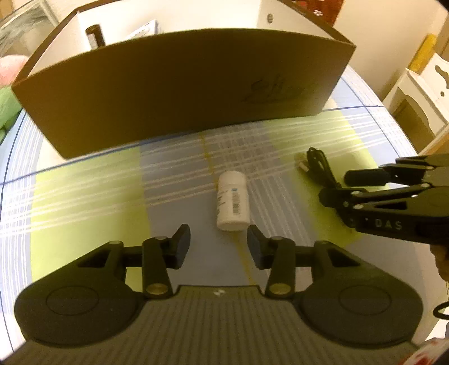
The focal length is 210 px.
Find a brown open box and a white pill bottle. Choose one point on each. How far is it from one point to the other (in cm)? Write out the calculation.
Brown open box: pixel (180, 87), depth ≈ 17.0 cm
White pill bottle: pixel (233, 201), depth ≈ 17.0 cm
Difference across the image ≈ 10.9 cm
Depth difference = 17.0 − 17.0 = 0.0 cm
Total distance = √(difference across the image² + depth difference²) = √(10.9² + 0.0²) = 10.9 cm
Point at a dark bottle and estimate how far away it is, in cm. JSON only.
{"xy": [94, 35], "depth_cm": 20.5}
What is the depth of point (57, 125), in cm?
15.3
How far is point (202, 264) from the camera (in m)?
0.167
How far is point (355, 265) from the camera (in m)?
0.065
